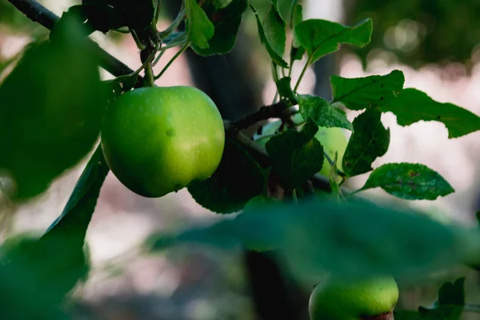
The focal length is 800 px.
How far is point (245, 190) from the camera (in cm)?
49.8
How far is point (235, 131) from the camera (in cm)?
51.2
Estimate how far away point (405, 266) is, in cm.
23.6
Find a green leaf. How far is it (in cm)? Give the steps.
Location: (409, 182)
Opposite edges: (369, 177), (453, 188)
Size in the image = sqrt((453 - 369)^2 + (188 - 177)^2) = 85 px
Real size ≈ 5.4 cm
Depth = focal length * real size / size in the image = 800 * 5.4 / 85 = 50.8 cm
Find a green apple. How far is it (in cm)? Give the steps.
Location: (163, 138)
Opposite edges: (102, 150), (224, 129)
Size in the image = sqrt((224 - 102)^2 + (150 - 129)^2) = 124 px
Real size ≈ 6.9 cm
Depth = focal length * real size / size in the image = 800 * 6.9 / 124 = 44.5 cm
